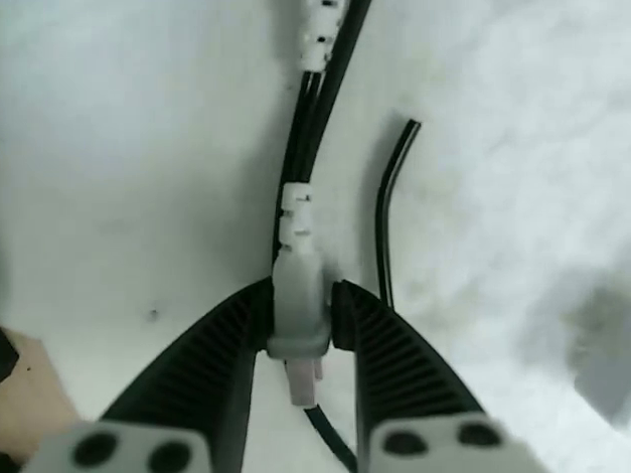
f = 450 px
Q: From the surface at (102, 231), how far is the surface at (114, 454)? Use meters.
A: 0.067 m
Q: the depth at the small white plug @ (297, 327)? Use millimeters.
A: 118 mm
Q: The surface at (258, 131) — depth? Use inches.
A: 4.5 in
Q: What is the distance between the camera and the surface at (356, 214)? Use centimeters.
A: 12.0 cm
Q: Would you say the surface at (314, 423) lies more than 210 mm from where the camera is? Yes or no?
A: No
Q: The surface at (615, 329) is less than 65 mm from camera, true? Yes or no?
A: No
